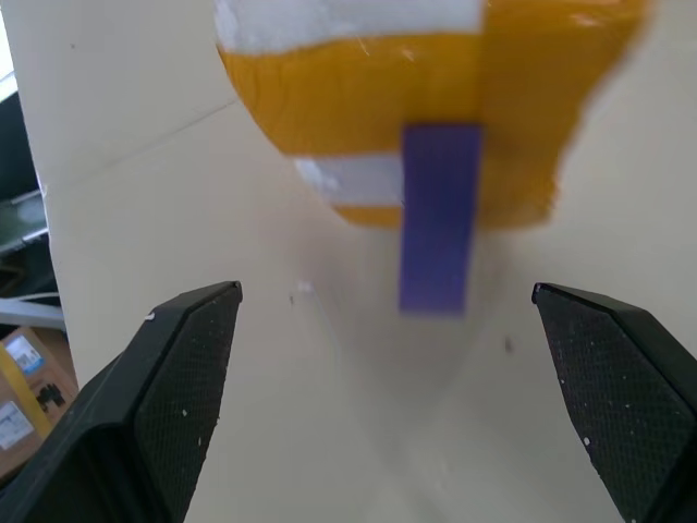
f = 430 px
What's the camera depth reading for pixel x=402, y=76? 8.5 cm
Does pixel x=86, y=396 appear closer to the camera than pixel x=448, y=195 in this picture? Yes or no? Yes
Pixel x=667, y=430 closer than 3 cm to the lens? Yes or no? No
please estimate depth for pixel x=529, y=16 7.3 cm
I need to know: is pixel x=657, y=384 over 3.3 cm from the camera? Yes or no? Yes
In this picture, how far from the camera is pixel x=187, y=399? 7.1 cm
